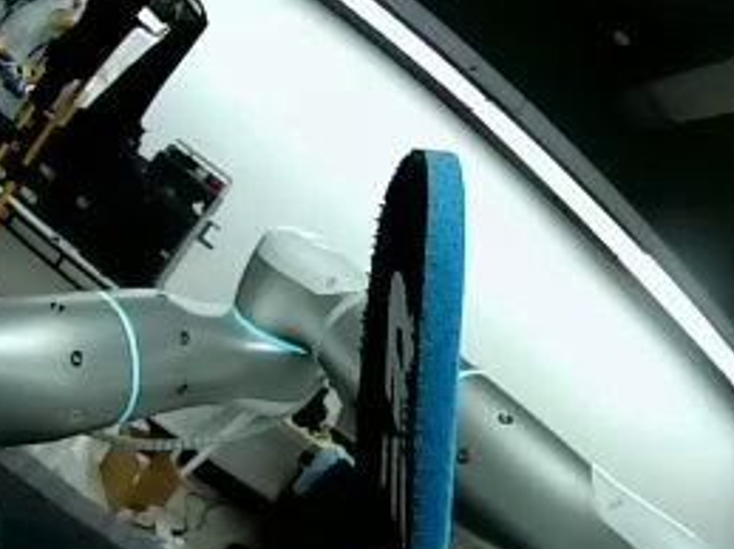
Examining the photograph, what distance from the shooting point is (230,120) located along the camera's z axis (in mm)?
3010

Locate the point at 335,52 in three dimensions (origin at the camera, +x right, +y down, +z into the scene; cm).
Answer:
(-18.9, -121.8, 312.7)

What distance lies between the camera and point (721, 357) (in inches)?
132.02

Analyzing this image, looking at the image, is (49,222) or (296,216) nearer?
(49,222)

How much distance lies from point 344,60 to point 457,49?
0.648m

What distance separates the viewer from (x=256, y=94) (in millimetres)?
3035

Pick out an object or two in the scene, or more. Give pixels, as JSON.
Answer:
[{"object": "insole", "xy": [426, 431]}]

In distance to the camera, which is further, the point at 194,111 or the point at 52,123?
the point at 194,111

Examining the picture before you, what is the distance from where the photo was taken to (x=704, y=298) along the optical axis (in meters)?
3.137

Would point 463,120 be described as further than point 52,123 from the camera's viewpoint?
Yes

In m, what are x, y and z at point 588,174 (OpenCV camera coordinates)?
(1.157, -0.551, 2.998)

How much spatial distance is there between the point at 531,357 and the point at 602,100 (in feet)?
5.069

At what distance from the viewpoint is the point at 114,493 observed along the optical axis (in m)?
2.279

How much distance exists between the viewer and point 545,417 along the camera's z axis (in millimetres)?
3422

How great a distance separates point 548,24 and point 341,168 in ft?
4.486

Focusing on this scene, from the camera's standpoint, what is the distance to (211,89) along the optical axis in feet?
9.792

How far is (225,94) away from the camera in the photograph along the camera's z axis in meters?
3.002

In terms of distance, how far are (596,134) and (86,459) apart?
298.1 cm
